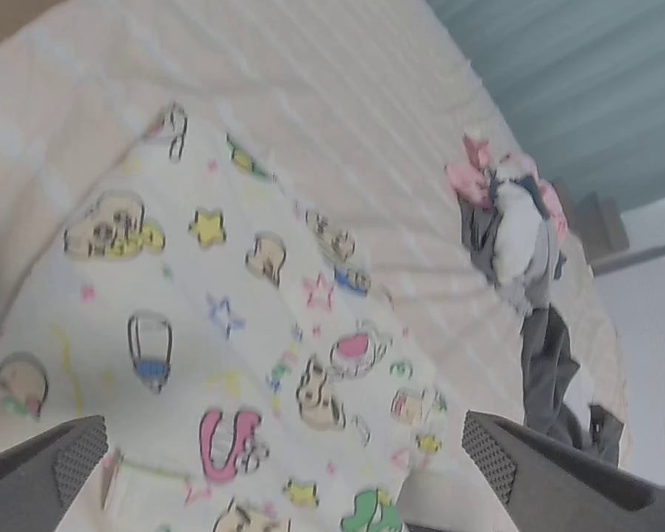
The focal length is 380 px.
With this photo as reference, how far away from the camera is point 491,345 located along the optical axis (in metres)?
0.586

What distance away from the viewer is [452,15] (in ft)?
4.088

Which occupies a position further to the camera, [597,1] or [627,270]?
[627,270]

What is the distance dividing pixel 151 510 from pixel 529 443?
19.5 cm

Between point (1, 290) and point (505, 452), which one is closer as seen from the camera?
point (505, 452)

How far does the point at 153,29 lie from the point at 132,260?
0.224 metres

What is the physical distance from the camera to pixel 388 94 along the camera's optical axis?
56.0cm

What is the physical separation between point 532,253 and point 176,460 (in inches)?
23.56

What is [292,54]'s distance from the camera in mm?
404

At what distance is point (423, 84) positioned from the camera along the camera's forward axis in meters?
0.703

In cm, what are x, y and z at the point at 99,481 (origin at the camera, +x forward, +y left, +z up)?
(15.9, 11.4, -11.3)

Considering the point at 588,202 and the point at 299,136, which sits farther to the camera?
the point at 588,202

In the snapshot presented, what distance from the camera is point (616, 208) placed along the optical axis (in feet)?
6.018

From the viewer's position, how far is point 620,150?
1.572 m

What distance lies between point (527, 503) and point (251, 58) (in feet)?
1.318

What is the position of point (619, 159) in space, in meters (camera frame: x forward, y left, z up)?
(1.615, -1.421, 0.489)

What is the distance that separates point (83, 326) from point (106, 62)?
7.83 inches

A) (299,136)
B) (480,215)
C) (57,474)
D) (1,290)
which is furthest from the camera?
(480,215)

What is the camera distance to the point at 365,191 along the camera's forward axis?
0.429 metres

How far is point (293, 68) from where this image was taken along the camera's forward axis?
39.8 cm

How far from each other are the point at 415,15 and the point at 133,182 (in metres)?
0.948

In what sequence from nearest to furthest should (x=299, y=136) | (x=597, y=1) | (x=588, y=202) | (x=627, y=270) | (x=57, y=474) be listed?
(x=57, y=474) → (x=299, y=136) → (x=597, y=1) → (x=627, y=270) → (x=588, y=202)

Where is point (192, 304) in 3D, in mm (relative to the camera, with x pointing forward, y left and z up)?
(203, 77, -22)
